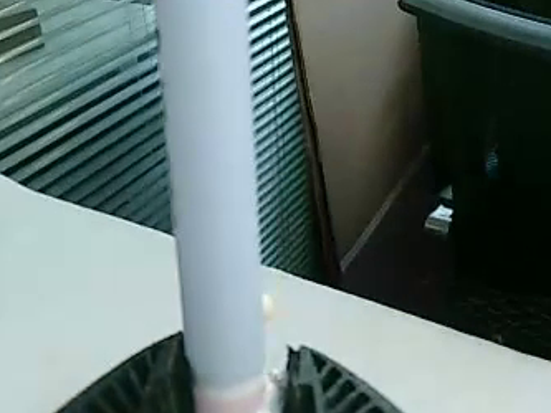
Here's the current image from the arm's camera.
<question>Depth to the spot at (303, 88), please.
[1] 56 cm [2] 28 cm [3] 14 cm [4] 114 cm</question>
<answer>[4] 114 cm</answer>
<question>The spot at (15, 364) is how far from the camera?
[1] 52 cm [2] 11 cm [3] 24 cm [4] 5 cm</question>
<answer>[1] 52 cm</answer>
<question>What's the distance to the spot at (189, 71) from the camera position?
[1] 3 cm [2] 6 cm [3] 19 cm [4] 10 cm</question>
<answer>[4] 10 cm</answer>
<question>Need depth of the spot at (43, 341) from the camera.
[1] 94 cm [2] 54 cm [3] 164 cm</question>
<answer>[2] 54 cm</answer>
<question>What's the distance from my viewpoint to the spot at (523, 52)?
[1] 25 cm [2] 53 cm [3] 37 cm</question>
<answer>[2] 53 cm</answer>
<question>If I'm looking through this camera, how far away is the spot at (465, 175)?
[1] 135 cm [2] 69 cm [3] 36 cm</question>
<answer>[2] 69 cm</answer>
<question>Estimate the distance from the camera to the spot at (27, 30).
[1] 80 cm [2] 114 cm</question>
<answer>[1] 80 cm</answer>
